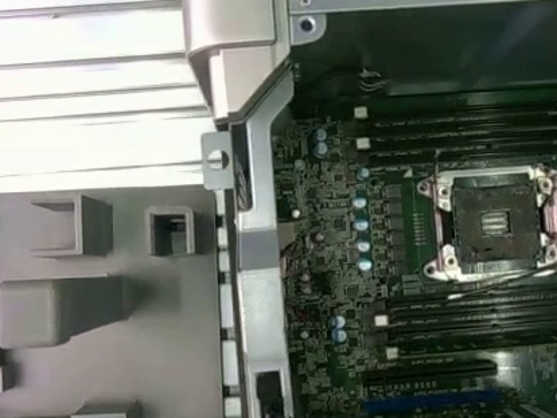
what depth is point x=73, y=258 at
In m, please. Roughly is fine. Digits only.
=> 0.37
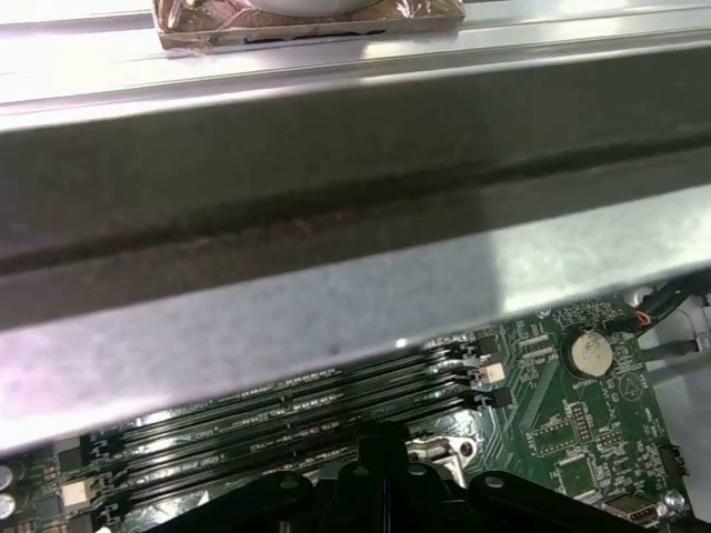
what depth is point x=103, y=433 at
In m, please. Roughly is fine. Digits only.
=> 0.15
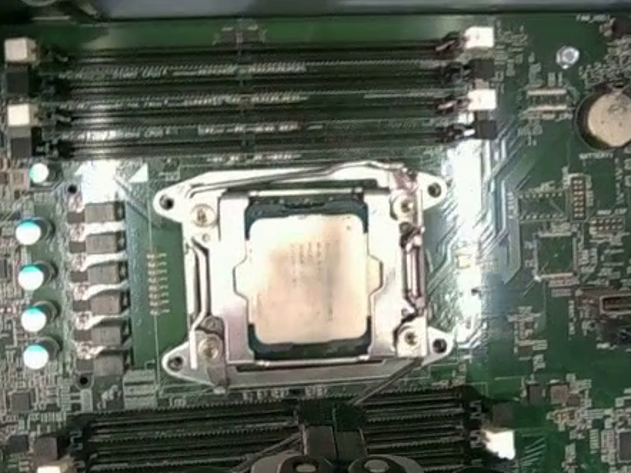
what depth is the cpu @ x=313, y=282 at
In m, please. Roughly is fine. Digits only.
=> 0.20
